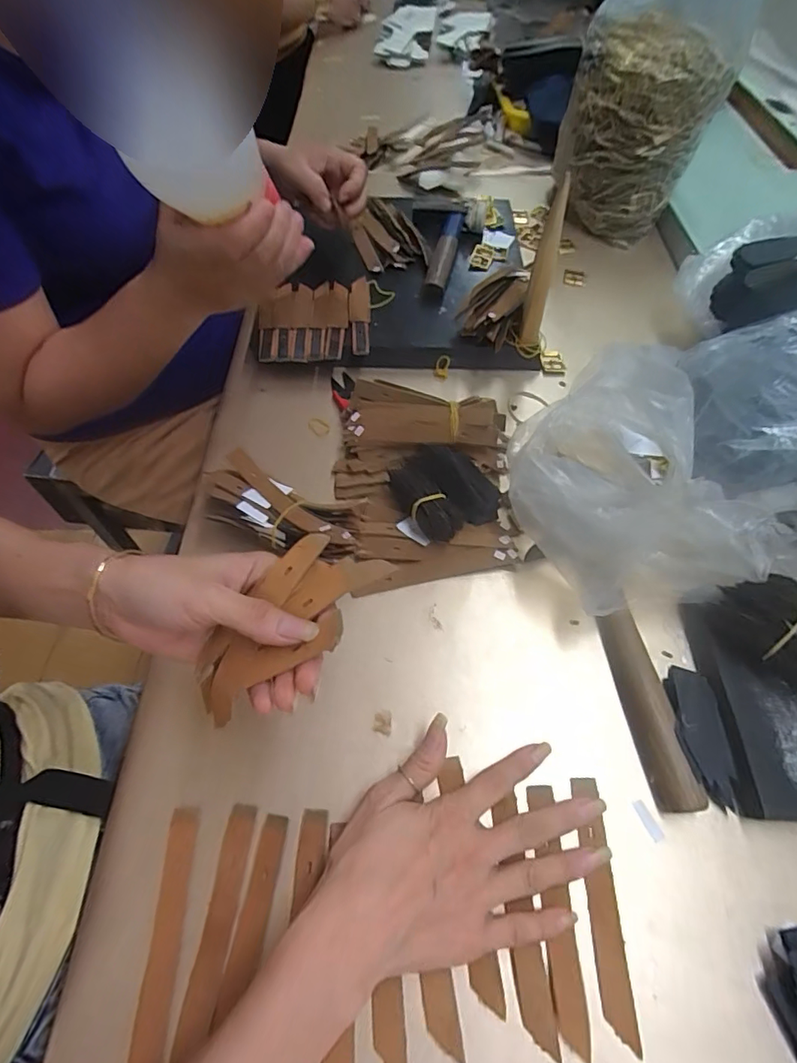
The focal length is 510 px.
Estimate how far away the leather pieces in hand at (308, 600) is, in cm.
27.4
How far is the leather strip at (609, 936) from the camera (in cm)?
29.5
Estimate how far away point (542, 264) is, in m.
0.46
